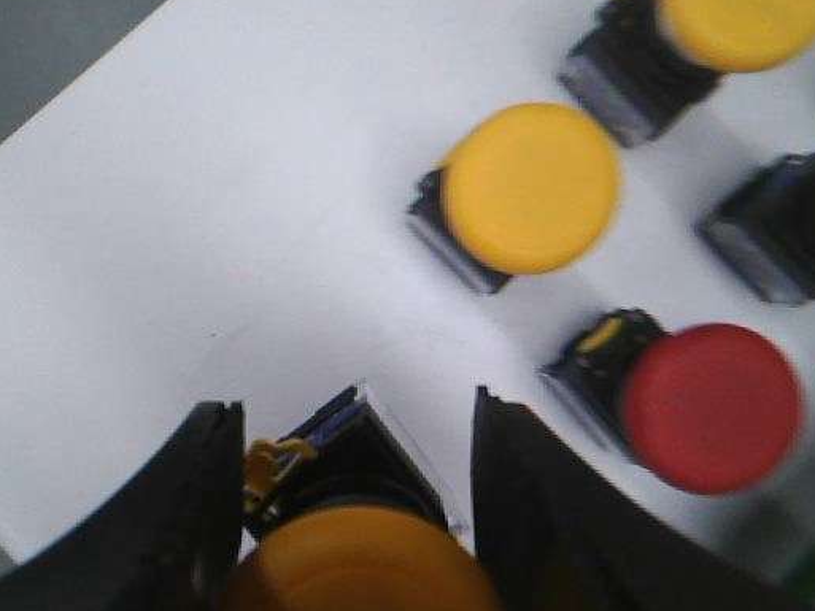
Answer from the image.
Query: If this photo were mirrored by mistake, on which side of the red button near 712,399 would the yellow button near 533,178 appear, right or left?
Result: Right
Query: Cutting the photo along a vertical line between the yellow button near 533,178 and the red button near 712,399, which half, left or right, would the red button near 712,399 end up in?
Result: Right
